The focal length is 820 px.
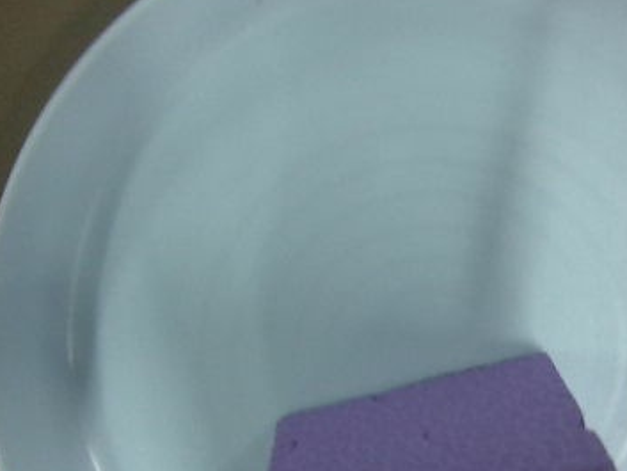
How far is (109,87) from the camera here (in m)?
0.170

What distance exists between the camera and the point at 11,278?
0.174 meters

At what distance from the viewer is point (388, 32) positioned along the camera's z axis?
173 millimetres

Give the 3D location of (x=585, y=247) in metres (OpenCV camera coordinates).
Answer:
(0.060, 0.003, 0.179)

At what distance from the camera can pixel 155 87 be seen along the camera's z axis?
6.84 inches

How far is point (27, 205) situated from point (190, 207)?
3.3 centimetres

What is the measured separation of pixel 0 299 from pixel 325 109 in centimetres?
7.8

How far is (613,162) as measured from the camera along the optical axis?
0.575ft

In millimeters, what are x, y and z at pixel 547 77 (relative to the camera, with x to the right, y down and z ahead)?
(50, -33, 173)

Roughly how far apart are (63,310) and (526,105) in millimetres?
109

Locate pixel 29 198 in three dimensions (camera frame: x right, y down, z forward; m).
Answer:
(-0.057, -0.007, 0.171)

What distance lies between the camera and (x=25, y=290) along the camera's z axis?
17.6 cm

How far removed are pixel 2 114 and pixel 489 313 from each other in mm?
115

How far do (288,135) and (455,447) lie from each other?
0.243 feet

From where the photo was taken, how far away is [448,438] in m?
0.156

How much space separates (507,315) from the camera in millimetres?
182

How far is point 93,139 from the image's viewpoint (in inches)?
6.82
